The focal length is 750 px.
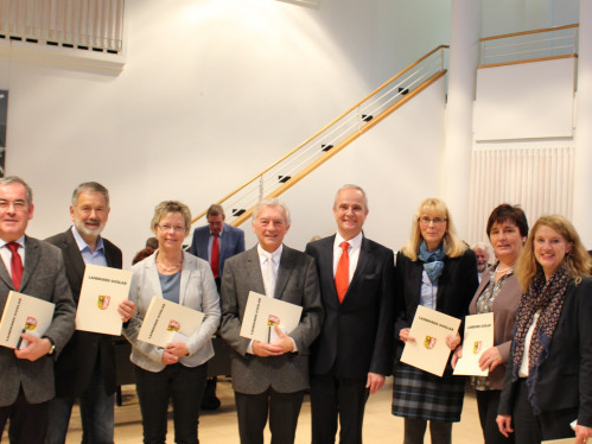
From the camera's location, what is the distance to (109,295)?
3.47 m

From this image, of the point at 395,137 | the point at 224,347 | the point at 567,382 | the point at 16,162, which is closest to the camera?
the point at 567,382

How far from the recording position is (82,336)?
11.5 feet

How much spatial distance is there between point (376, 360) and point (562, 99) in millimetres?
6784

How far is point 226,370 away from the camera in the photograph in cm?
626

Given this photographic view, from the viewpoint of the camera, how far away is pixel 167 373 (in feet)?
12.2

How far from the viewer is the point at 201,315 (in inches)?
144

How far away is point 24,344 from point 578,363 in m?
2.24

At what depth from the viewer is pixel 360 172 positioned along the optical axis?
10.3 m

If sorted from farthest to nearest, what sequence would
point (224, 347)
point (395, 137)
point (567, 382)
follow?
point (395, 137), point (224, 347), point (567, 382)

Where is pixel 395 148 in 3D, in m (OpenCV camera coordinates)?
(1.40, -1.02, 10.50)

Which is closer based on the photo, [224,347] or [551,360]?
[551,360]

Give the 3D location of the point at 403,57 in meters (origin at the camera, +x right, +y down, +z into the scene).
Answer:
(1.74, -2.64, 12.01)

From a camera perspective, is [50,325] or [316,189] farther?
[316,189]

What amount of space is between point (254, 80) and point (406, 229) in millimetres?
3010

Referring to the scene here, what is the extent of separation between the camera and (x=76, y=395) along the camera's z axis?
3.51 meters

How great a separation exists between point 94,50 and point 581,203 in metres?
6.25

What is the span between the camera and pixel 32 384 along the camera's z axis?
3188 millimetres

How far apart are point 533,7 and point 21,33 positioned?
7.88m

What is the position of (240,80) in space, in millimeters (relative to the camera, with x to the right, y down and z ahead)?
(-768, -1967, 10515)

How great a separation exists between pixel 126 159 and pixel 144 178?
323 mm

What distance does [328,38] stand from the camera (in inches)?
443

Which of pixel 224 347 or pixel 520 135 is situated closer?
pixel 224 347
